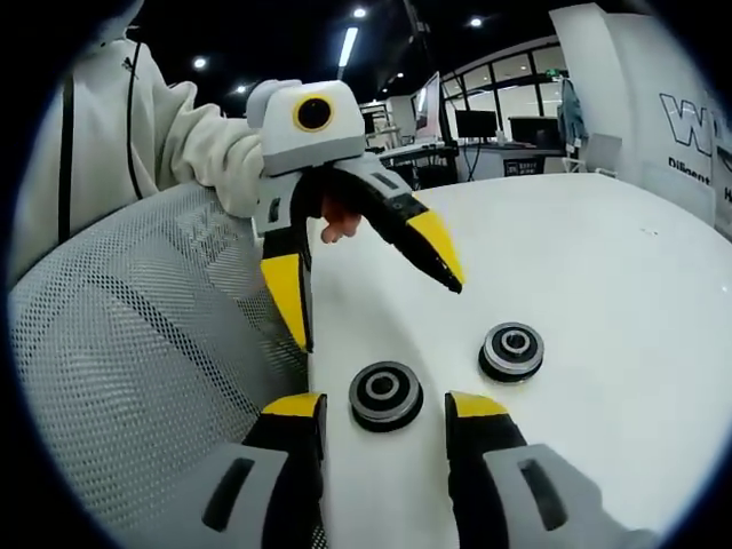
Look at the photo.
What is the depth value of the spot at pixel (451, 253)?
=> ~0.124 metres
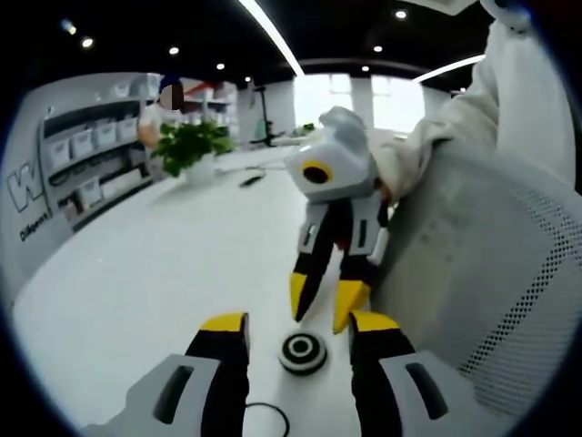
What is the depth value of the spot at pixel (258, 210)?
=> ~0.448 metres
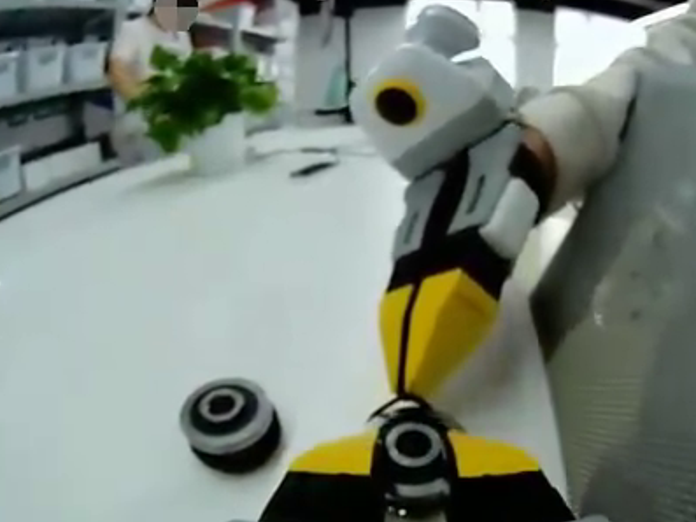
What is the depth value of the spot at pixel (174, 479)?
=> ~0.128 metres
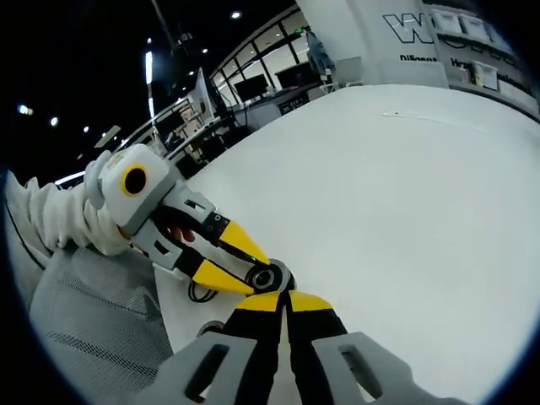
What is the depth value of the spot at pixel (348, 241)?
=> ~0.151 metres
